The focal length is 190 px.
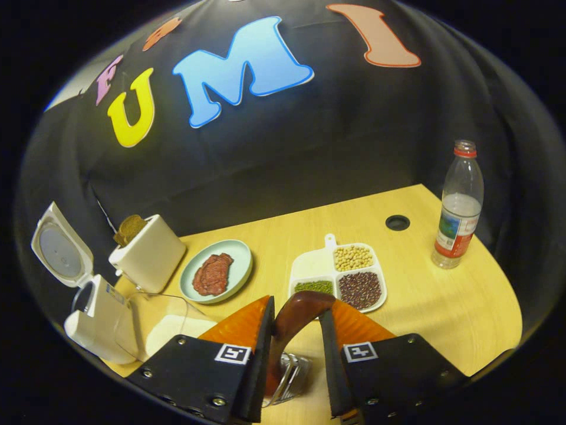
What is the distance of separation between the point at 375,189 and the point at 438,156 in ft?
0.711

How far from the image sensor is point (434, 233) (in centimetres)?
27.6

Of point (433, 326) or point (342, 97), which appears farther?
point (342, 97)

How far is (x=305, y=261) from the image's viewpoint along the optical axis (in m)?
0.353

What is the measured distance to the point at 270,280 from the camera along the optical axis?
35.5 cm

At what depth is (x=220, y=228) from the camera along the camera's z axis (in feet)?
2.019

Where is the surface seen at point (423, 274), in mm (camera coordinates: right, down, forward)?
(223, 112, 225)

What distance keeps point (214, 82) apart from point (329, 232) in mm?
502

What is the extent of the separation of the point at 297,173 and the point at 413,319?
41.9 cm

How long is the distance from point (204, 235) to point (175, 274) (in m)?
0.188

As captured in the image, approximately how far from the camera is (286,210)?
530 mm

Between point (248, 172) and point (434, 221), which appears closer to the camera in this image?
point (434, 221)

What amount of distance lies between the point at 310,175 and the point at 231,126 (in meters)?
0.241

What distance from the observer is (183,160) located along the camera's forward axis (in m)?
0.481

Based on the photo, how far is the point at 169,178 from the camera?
52.2 cm

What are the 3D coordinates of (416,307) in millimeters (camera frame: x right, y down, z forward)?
(188, 154, 186)

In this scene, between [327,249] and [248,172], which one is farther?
[248,172]

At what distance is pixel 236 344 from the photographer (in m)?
0.075

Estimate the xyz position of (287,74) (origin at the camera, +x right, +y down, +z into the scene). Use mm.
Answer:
(2, -342, 306)

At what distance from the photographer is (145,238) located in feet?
1.363

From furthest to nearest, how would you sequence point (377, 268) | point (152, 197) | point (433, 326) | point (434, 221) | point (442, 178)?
point (152, 197) > point (442, 178) > point (434, 221) > point (377, 268) > point (433, 326)

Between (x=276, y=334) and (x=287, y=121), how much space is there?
42.8cm

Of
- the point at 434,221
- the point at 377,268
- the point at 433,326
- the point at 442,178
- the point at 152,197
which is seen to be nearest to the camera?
the point at 433,326
